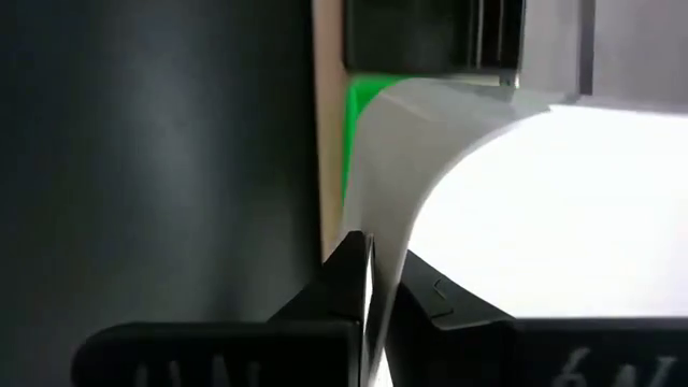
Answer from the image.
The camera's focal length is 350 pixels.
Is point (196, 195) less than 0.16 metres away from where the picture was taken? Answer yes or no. No
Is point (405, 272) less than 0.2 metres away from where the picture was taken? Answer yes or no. Yes
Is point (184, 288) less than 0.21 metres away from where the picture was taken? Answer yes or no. No
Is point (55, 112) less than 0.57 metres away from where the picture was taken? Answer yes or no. Yes
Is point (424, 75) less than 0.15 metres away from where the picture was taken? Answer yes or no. No
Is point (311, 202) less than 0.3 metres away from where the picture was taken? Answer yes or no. No
